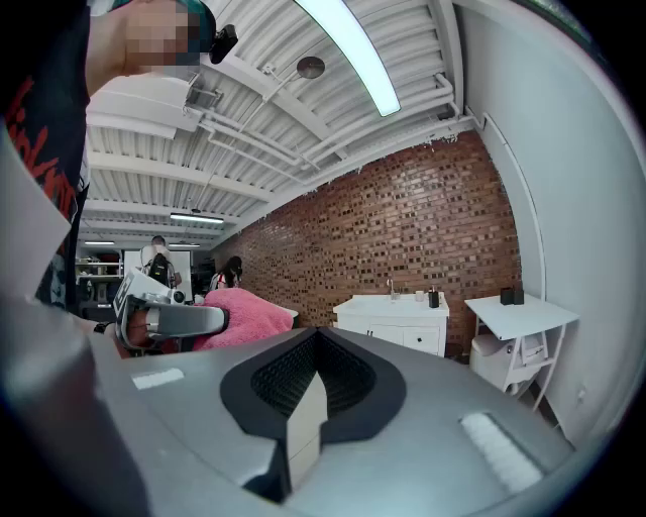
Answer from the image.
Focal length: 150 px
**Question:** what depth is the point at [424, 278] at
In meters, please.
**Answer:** 1.391m

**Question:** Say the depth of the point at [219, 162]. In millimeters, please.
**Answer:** 1628mm

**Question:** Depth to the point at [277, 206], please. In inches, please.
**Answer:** 116.3in

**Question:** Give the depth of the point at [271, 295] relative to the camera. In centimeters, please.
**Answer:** 298.6cm

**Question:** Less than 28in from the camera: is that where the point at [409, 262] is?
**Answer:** no

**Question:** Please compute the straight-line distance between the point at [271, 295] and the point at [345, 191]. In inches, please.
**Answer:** 94.6in

